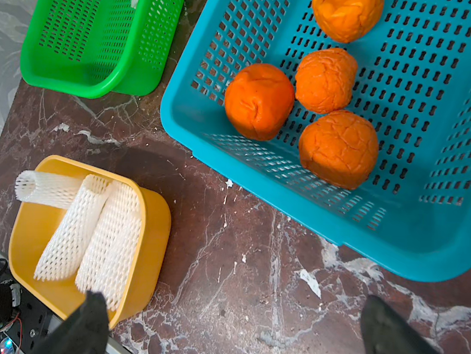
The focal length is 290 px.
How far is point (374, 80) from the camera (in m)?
0.297
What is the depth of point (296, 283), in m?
0.290
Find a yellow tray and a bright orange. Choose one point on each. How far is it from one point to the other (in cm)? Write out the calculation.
Yellow tray: at (38, 218), depth ~ 44.2 cm
Bright orange: at (259, 98), depth ~ 27.8 cm
Gap across the image ~ 35.2 cm
Depth gap = 44.2 - 27.8 = 16.4 cm
Distance = sqrt(gap across the image**2 + depth gap**2) = sqrt(35.2**2 + 16.4**2) = 38.8 cm
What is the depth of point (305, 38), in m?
0.345
